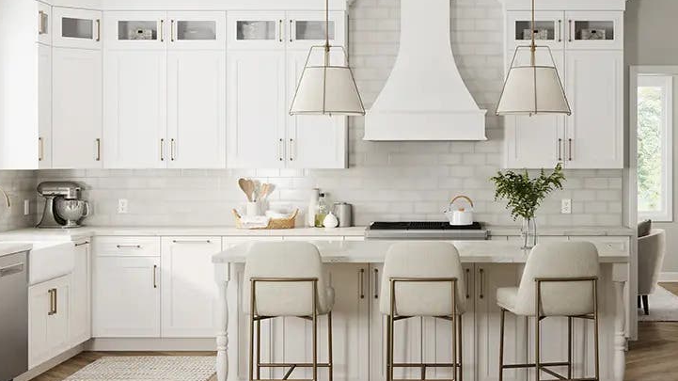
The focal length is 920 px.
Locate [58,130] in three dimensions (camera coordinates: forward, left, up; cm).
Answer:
(734, 221, 47)

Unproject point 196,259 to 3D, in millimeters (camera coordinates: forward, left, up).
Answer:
(7252, 1116, -537)

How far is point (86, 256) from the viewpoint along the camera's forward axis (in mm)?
7201

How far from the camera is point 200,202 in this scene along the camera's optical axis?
25.9ft

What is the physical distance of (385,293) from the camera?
16.5 feet

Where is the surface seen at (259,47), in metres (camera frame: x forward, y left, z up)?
(7.48, 0.65, 1.16)

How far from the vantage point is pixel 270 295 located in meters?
5.00

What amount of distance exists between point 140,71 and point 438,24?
2.45m

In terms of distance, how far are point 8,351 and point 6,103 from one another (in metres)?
2.18

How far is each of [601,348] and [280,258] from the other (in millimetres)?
1988

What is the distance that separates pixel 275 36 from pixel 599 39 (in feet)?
8.64

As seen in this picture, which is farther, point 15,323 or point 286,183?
point 286,183

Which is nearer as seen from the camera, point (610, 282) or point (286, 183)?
point (610, 282)

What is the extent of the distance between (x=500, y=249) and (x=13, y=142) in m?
3.90

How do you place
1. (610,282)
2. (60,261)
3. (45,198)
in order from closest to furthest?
(610,282) < (60,261) < (45,198)

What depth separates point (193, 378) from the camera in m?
6.35

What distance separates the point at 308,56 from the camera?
7.28 m

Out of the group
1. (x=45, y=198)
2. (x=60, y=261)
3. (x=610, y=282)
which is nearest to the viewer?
(x=610, y=282)

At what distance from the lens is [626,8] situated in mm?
7618

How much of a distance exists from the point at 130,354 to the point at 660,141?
6979mm

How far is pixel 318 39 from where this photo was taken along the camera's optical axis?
7483mm

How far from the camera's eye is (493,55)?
24.9 ft
